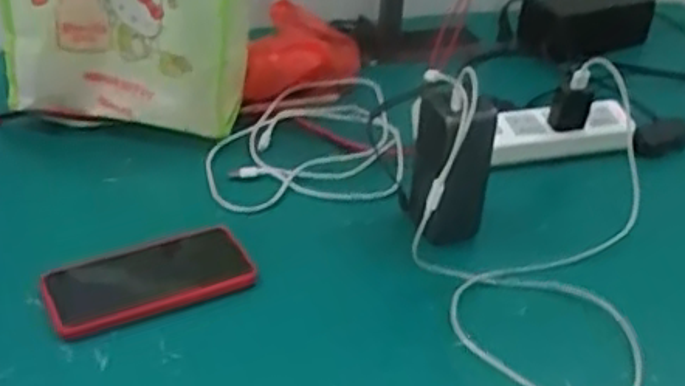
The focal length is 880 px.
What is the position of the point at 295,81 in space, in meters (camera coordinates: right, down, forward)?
(-0.052, -0.123, 0.967)

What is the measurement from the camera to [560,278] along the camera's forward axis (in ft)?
2.468

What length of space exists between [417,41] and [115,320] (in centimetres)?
60.4

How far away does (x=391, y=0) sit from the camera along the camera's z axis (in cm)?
105.5

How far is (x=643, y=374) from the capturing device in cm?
66.8

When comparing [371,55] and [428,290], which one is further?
[371,55]

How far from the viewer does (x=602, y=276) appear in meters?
0.758

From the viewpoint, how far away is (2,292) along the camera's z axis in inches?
29.34

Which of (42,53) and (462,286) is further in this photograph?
(42,53)

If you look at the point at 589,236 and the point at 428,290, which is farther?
the point at 589,236

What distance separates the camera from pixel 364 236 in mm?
792

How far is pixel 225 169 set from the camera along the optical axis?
2.878ft

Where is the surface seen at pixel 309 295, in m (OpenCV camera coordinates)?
(-0.028, 0.084, 0.722)

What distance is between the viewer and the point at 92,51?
2.972 ft

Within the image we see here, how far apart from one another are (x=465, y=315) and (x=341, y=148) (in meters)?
0.275

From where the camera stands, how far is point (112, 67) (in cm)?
90.1

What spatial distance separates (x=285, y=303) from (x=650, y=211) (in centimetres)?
35.7

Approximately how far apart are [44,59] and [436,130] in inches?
17.52

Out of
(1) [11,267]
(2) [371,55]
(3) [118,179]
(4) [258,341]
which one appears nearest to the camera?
(4) [258,341]

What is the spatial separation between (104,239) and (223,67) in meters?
0.218

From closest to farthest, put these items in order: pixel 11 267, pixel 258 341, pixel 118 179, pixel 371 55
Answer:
pixel 258 341
pixel 11 267
pixel 118 179
pixel 371 55

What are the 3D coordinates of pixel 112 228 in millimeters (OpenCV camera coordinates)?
(-210, 32, 792)

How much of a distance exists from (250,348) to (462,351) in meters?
0.165
